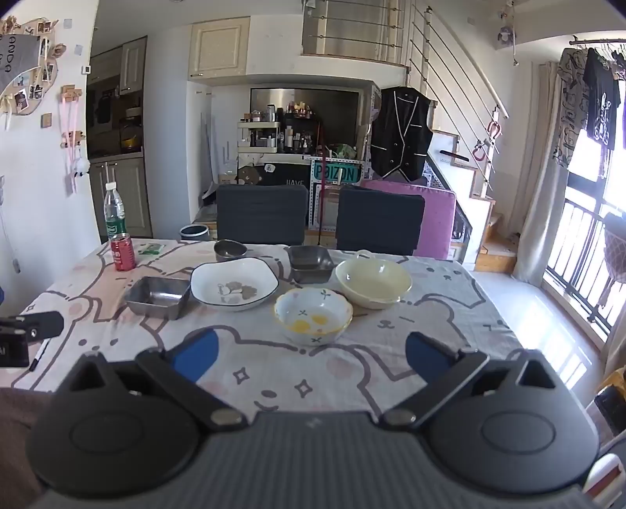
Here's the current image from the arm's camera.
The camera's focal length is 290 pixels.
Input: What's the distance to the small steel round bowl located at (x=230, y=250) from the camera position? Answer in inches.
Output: Roughly 30.3 in from the viewpoint.
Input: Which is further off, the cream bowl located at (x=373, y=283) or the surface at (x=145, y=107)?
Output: The surface at (x=145, y=107), I'd say.
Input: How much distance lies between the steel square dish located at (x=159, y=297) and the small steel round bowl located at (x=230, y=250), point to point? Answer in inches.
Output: That's roughly 9.6 in.
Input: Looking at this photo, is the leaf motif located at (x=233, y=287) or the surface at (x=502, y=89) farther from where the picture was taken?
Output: The surface at (x=502, y=89).
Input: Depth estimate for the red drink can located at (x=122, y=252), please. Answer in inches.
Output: Maybe 25.5 in.
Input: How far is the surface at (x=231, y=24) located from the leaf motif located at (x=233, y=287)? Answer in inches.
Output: 83.2 in
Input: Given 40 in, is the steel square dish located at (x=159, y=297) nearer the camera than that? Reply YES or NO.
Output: YES
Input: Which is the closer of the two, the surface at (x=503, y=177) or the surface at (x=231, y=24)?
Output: Pretty sure it's the surface at (x=231, y=24).
